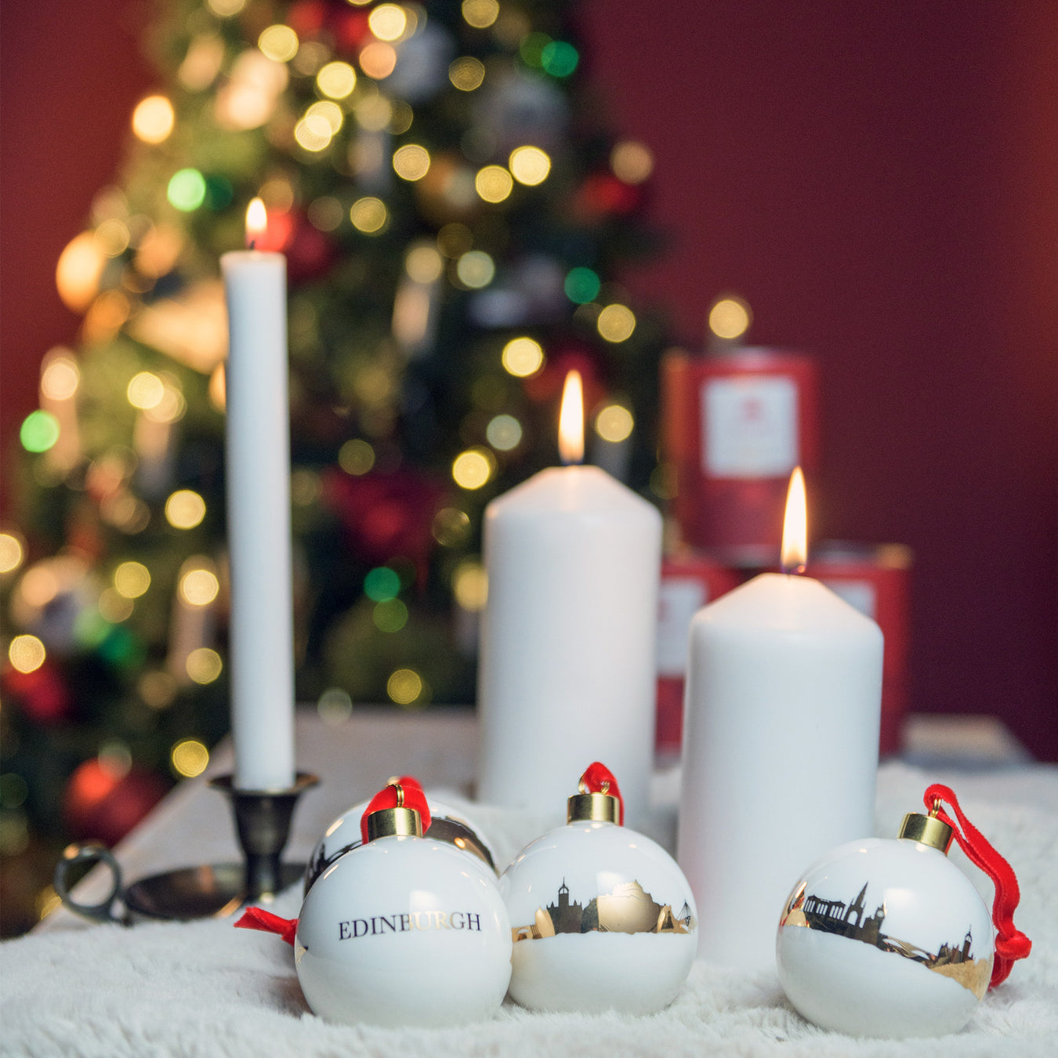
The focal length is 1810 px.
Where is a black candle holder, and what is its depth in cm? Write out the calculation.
Location: (203, 878)
Endpoints: (72, 910), (317, 780)
Apparent size = √((317 - 72)² + (910 - 780)²) = 277 px
True size ≈ 11.6 cm
Distance from the camera = focal length × true size / apparent size = 1810 × 11.6 / 277 = 75.8 cm
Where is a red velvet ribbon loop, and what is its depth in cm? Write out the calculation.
Location: (994, 872)
Endpoints: (940, 783), (1018, 958)
Apparent size = √((1018 - 940)² + (958 - 783)²) = 192 px
True size ≈ 6.8 cm
Distance from the camera = focal length × true size / apparent size = 1810 × 6.8 / 192 = 64.1 cm
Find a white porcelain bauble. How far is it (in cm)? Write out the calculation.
Location: (404, 937)
Endpoints: (294, 942), (510, 936)
Apparent size = √((510 - 294)² + (942 - 936)²) = 216 px
True size ≈ 7.0 cm
Distance from the camera = focal length × true size / apparent size = 1810 × 7.0 / 216 = 58.7 cm
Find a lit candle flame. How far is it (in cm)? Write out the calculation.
Location: (795, 526)
Endpoints: (794, 573), (797, 467)
Apparent size = √((797 - 794)² + (573 - 467)²) = 106 px
True size ≈ 4.1 cm
Distance from the camera = focal length × true size / apparent size = 1810 × 4.1 / 106 = 70.0 cm
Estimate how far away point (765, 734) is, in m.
0.683
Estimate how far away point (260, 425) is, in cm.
74.4
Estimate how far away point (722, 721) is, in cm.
68.9
